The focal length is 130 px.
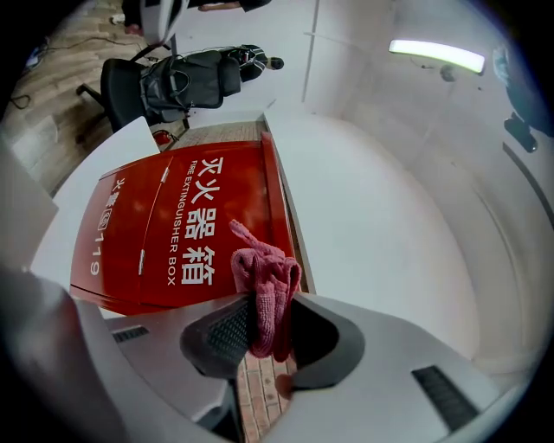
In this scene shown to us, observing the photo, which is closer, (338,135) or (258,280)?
(258,280)

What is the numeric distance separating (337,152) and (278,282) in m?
1.41

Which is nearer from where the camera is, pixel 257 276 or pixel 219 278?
pixel 257 276

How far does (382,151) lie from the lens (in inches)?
53.01

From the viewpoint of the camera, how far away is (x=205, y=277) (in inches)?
5.38

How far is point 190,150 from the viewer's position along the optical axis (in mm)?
237

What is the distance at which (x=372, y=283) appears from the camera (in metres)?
0.48

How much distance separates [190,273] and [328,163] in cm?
115.3

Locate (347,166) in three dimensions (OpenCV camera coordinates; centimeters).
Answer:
(63.3, -52.1, 96.8)

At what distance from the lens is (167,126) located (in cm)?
139.4

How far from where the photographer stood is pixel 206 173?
20.5cm

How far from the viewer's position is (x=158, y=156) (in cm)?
22.8

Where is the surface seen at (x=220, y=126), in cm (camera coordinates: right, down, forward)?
(-86.0, -165.1, 174.5)

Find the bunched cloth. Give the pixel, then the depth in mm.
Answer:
(264, 273), 98 mm

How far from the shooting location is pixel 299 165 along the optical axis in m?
0.90

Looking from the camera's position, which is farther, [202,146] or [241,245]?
[202,146]

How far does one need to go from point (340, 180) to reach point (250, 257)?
966 millimetres

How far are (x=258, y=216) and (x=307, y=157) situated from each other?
1025mm

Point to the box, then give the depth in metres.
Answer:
(186, 226), 0.162 metres
